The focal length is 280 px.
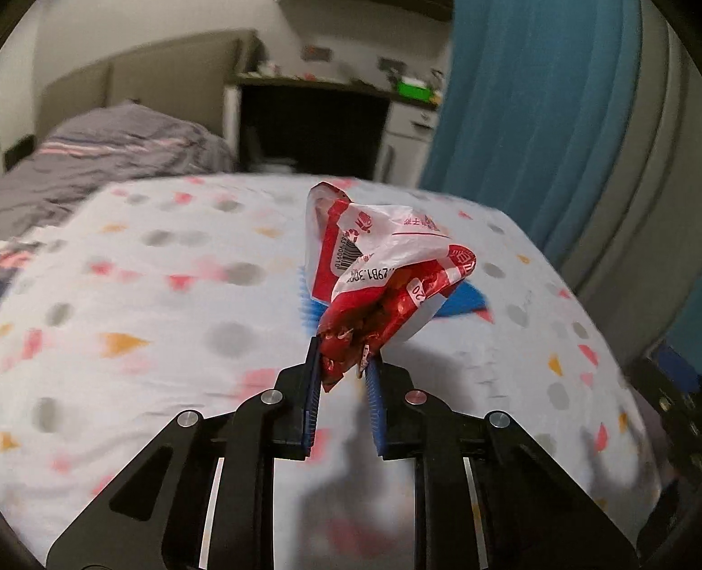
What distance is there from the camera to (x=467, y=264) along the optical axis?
9.4cm

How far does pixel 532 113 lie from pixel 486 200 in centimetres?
33.1

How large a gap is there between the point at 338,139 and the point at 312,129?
0.512 feet

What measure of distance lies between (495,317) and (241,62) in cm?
160.9

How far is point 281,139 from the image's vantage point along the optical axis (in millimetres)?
1323

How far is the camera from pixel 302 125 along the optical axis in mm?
1263

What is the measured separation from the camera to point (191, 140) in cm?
93.3

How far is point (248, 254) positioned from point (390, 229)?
196mm

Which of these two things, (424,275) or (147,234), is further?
(147,234)

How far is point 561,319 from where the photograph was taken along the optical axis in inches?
10.84

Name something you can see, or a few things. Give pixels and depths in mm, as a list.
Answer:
- blue cloth (461, 302): 253 mm
- bed (119, 306): 177 mm
- crumpled red-and-white wrapper (378, 266): 93 mm

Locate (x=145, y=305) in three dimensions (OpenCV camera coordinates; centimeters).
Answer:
(-17.3, 1.8, 18.7)

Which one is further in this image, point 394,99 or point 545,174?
point 394,99

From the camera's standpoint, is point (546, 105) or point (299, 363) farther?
point (546, 105)

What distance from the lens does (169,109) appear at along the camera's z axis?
3.344 ft

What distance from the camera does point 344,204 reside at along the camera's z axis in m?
0.106

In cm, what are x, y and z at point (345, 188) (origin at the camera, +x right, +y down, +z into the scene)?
(-0.8, -15.1, 41.6)

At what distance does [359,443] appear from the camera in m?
0.148
